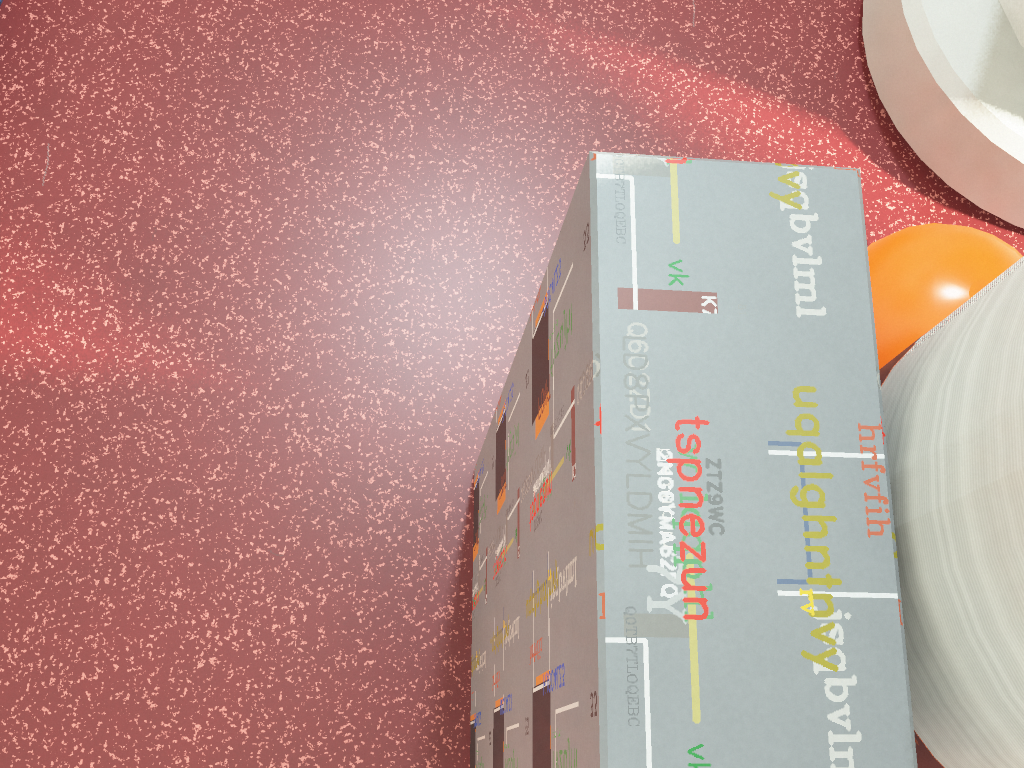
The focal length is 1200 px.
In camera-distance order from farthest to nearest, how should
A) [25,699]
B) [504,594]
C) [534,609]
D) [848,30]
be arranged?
1. [848,30]
2. [25,699]
3. [504,594]
4. [534,609]

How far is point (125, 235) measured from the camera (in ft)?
1.11

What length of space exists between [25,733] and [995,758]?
235mm

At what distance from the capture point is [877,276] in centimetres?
31.2

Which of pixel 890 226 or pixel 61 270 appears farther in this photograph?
pixel 890 226

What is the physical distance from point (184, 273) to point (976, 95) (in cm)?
23.2

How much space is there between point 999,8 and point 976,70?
24mm

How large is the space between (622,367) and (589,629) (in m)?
0.03

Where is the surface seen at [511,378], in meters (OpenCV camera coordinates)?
(0.000, -0.001, 0.247)

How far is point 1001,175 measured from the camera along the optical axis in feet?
1.16

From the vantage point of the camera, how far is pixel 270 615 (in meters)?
0.31

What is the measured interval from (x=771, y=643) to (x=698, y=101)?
0.858ft

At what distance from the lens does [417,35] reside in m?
0.37

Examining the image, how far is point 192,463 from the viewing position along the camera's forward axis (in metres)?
0.32

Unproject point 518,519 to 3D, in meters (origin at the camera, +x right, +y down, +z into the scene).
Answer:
(0.001, 0.025, 0.225)

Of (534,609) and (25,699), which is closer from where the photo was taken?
(534,609)

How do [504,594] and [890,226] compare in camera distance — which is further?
[890,226]

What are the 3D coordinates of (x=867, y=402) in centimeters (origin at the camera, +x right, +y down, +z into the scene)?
(4.6, 0.2, 15.6)

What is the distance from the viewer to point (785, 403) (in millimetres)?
154

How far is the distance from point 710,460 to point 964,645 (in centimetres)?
3.7

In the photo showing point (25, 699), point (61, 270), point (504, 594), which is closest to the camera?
point (504, 594)

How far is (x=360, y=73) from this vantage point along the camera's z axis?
1.194 feet

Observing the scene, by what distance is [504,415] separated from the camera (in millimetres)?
257
